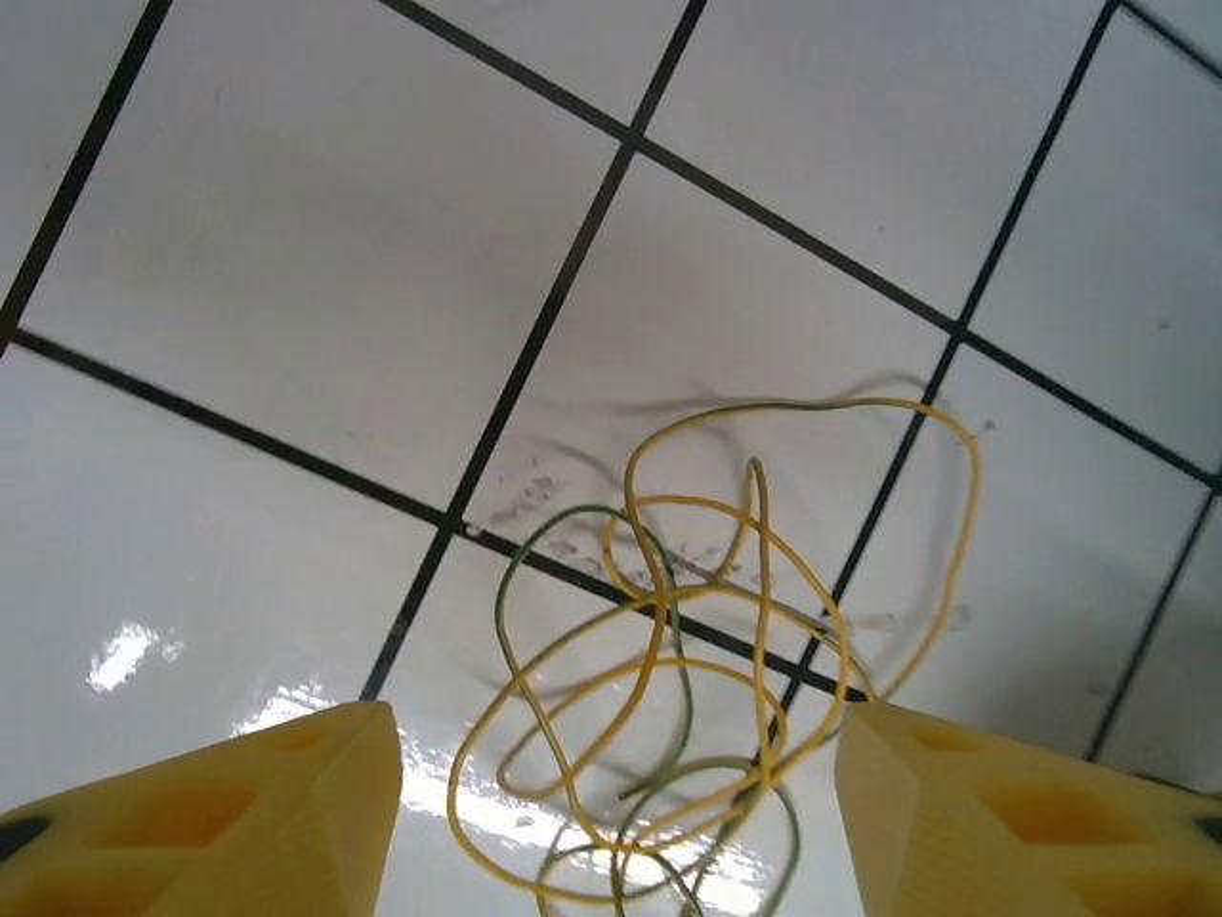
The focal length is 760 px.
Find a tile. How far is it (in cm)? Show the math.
Position in the image: (287, 287)
Edge pixels: (116, 126), (531, 321)
Span in the image = √((531 − 116)² + (321 − 126)²) = 459 px
True span ≈ 9.4 cm
Distance = focal length × true span ÷ span in the image = 760 × 9.4 ÷ 459 = 15.6 cm
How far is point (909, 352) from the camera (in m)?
0.197
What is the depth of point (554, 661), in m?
0.185
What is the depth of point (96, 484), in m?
0.161
